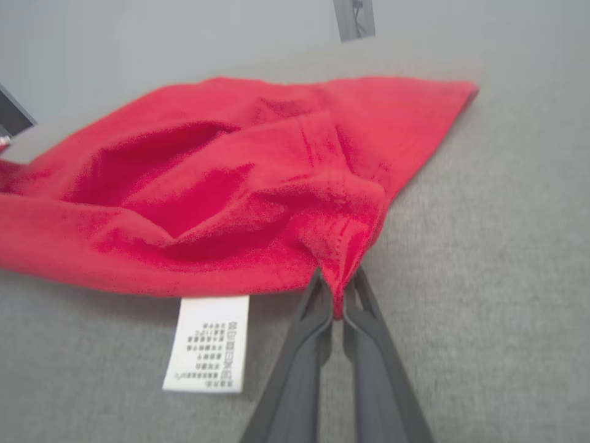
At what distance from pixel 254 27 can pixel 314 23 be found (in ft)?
0.42

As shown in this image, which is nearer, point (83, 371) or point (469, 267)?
point (469, 267)

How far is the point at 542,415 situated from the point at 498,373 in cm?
1.6

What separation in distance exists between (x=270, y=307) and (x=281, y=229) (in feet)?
0.11

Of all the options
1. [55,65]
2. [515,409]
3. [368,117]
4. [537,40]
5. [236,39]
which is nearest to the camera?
[515,409]

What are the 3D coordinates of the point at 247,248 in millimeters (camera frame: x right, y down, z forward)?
(-20, 12, 136)

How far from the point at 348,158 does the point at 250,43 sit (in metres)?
0.66

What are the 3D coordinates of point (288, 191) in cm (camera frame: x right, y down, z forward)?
(-0.2, -1.2, 12.7)

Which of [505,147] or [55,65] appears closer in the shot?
[505,147]

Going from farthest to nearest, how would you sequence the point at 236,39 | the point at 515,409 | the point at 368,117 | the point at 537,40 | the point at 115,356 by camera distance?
1. the point at 236,39
2. the point at 537,40
3. the point at 368,117
4. the point at 115,356
5. the point at 515,409

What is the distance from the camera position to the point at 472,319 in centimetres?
10.3

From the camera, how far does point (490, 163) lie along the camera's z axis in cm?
14.9

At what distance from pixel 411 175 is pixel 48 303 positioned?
0.23m

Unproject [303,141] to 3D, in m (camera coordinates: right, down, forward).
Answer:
(0.005, -0.039, 0.155)

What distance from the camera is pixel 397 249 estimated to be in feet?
0.44

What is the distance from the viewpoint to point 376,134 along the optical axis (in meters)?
0.17

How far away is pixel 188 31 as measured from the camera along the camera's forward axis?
720 mm

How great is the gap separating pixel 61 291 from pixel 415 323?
8.17 inches

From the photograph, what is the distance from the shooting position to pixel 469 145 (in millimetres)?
163

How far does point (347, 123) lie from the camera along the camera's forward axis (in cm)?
16.9

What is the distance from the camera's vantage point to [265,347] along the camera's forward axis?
11.9 centimetres

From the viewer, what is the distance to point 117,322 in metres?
0.17

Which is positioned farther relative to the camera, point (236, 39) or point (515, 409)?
point (236, 39)
